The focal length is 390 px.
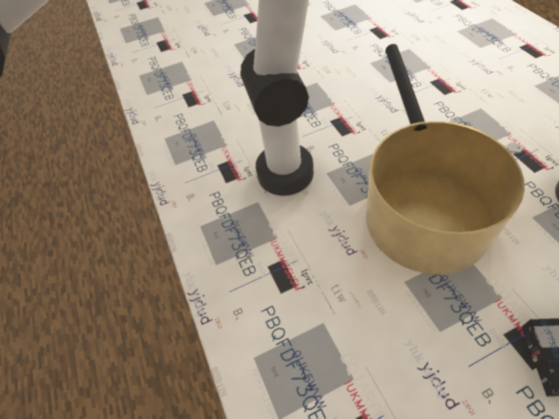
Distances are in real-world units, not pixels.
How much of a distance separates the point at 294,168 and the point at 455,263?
286 millimetres

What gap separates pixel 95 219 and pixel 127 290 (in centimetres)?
37.2

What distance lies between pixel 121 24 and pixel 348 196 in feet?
2.703

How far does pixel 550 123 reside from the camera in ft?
2.332

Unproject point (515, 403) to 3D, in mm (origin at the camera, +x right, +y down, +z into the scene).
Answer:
(281, 231, 459)

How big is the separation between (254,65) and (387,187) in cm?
29.9

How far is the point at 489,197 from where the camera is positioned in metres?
0.600

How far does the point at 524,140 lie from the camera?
2.277ft

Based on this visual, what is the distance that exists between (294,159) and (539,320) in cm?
40.5

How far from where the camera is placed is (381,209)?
524mm

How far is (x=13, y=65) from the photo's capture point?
2.307m

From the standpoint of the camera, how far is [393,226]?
0.520m

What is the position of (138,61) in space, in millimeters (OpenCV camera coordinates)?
(-338, -356, 959)

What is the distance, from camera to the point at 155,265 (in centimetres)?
143.5

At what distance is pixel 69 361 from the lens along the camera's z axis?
126.4cm

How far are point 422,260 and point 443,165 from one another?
0.192 meters

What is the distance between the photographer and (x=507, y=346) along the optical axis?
0.496m

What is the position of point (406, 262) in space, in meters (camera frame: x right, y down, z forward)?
(0.184, 0.076, 0.562)
